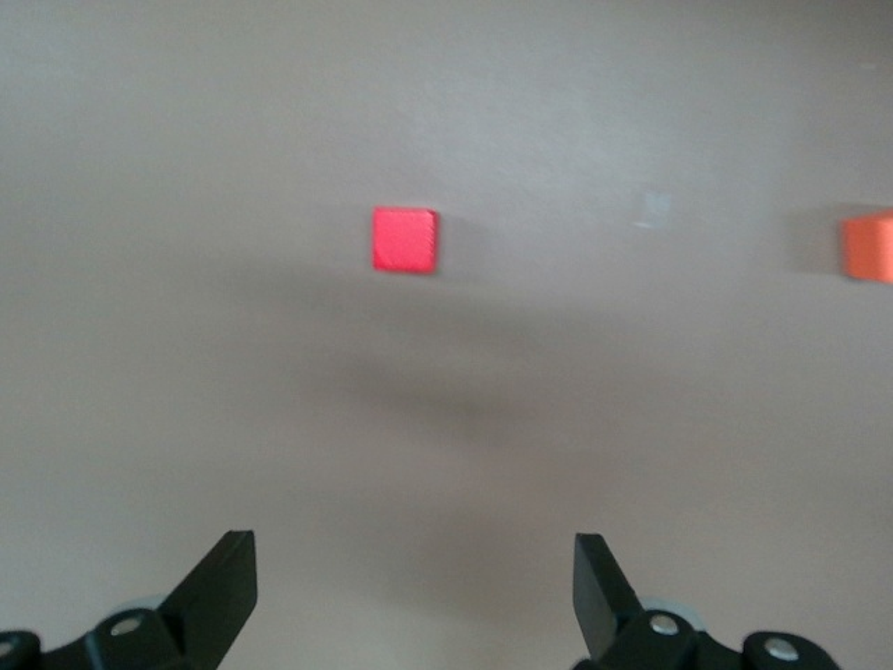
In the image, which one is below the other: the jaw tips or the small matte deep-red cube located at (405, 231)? The jaw tips
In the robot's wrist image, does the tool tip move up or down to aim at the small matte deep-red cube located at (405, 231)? Up
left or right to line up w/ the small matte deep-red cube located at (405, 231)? Left
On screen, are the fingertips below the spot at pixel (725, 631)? No
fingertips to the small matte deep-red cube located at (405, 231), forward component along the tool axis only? 27.5 cm
